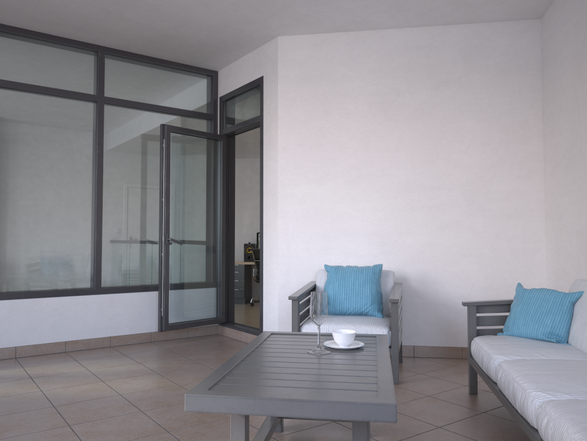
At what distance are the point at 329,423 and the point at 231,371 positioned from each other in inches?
39.1

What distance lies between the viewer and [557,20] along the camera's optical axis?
3959mm

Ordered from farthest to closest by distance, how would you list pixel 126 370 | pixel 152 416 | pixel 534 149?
pixel 534 149 > pixel 126 370 > pixel 152 416

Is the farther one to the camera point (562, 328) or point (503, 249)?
point (503, 249)

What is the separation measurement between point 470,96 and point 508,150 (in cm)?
57

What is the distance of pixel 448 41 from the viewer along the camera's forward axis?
14.7 feet

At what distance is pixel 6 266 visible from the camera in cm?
442

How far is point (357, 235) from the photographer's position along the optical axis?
4524 millimetres

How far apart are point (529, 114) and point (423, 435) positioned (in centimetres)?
297

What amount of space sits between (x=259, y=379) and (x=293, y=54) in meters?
3.49

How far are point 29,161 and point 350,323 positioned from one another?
10.4 ft

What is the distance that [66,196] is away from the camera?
4726 mm

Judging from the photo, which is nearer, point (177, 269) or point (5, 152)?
point (5, 152)

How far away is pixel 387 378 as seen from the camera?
1.93 metres

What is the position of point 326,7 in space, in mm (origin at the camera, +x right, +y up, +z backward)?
(269, 1732, -4145)

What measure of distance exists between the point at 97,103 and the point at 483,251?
3829 mm

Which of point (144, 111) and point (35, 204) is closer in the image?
point (35, 204)

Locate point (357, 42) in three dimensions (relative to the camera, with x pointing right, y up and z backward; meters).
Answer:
(0.58, 1.61, -4.60)

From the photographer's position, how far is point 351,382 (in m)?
1.90

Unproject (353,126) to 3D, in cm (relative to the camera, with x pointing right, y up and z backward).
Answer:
(54, 85, -457)

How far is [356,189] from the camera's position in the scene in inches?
179

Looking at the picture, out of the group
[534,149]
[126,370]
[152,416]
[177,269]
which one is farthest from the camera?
[177,269]

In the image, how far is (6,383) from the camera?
11.8ft
